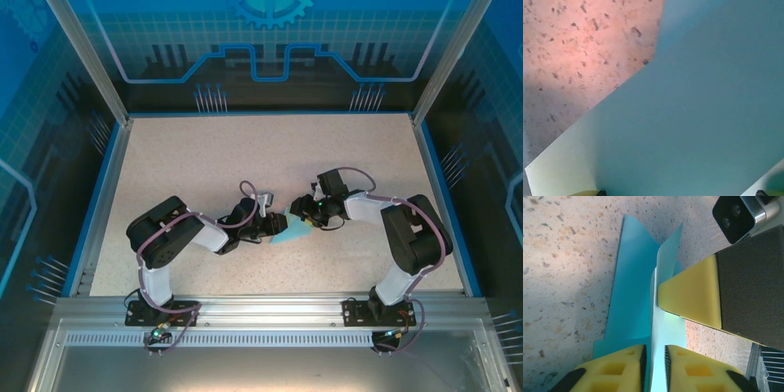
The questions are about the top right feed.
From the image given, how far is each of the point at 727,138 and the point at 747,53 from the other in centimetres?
2.1

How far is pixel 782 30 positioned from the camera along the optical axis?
0.205ft

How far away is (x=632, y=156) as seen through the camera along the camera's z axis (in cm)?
8.8

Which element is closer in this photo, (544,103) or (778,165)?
(778,165)

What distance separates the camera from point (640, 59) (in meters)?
0.11

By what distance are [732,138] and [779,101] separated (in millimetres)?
14

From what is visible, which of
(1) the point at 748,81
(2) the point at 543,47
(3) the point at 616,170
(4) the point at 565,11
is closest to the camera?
(1) the point at 748,81

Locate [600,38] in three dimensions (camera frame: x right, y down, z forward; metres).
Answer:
(-0.020, -0.023, 0.122)

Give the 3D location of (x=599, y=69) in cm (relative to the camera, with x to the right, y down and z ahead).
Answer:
(-2.1, -1.1, 12.9)

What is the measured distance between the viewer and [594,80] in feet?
0.44

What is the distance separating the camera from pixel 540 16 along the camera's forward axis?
147 mm

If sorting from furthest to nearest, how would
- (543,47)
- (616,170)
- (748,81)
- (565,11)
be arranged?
1. (543,47)
2. (565,11)
3. (616,170)
4. (748,81)

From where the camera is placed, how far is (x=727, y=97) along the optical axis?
0.234 feet

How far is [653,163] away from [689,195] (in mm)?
13

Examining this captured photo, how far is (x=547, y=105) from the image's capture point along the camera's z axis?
171 millimetres

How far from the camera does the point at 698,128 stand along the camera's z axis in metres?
0.08

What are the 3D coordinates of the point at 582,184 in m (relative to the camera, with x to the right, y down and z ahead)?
(-0.022, 0.026, 0.100)

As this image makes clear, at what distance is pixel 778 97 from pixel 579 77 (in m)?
0.10

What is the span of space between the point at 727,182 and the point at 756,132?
1.6cm

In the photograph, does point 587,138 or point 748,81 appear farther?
point 587,138

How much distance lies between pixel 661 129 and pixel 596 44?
0.190ft

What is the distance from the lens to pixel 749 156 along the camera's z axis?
7.4 centimetres

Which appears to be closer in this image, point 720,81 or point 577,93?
point 720,81
